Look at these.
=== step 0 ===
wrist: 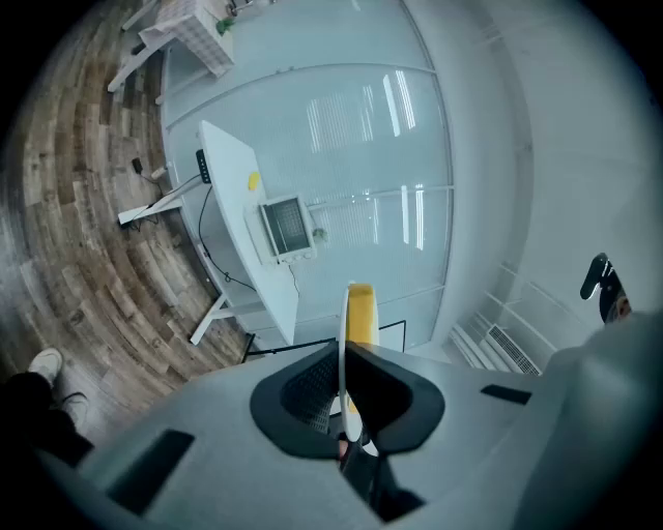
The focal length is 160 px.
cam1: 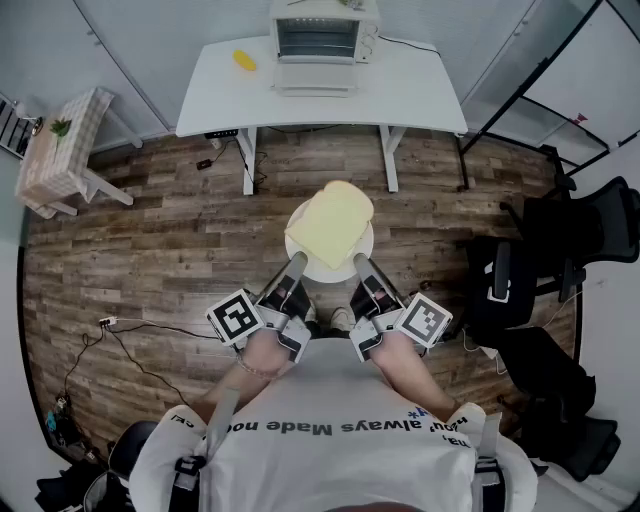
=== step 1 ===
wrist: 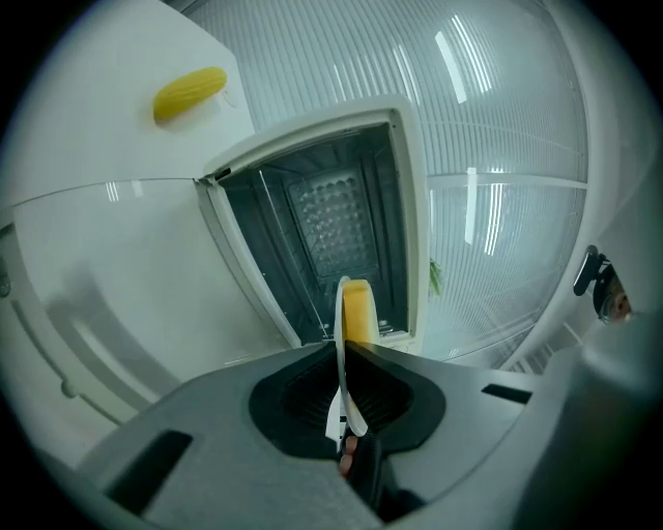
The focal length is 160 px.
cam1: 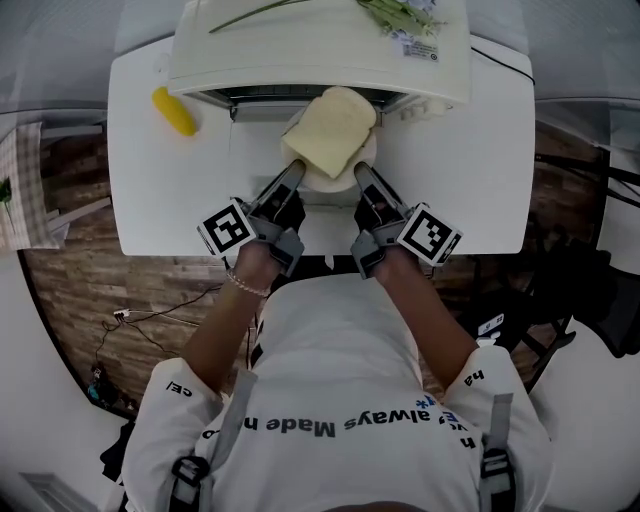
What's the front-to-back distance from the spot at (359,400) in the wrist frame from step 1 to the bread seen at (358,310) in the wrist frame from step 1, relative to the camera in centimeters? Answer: 3 cm
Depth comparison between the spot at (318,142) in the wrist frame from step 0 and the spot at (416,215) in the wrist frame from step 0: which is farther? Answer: the spot at (416,215) in the wrist frame from step 0
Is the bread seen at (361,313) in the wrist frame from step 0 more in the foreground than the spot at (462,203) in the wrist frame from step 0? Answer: yes
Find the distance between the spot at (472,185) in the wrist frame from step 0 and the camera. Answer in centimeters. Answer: 120 cm
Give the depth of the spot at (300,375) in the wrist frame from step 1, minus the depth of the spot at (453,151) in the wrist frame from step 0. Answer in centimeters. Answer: -99 cm
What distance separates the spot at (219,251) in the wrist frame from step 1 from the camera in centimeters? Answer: 19 cm
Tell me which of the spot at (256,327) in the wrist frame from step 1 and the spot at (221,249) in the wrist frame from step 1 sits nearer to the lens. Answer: the spot at (221,249) in the wrist frame from step 1
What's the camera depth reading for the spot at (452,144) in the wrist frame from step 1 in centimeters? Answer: 31 cm
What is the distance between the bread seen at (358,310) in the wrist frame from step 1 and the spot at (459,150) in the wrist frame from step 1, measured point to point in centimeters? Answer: 54 cm
